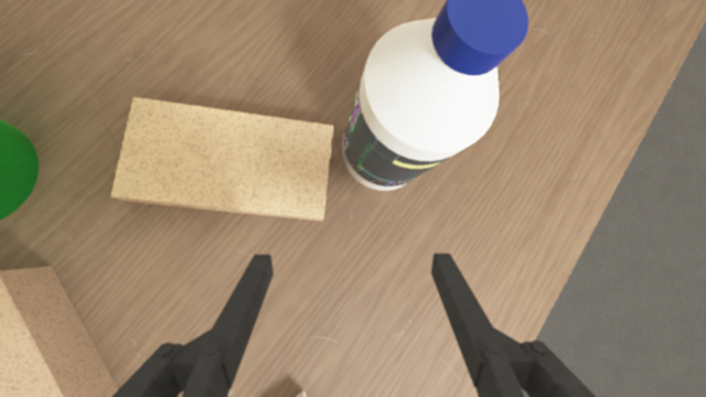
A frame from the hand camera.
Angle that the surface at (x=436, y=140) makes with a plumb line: 36°
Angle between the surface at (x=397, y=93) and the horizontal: 54°
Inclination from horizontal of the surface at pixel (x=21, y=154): 84°
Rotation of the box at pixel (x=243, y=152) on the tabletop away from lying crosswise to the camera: 5°
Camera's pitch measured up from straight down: 12°
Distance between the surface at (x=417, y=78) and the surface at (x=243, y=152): 13.4cm
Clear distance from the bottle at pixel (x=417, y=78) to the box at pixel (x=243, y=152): 0.9cm
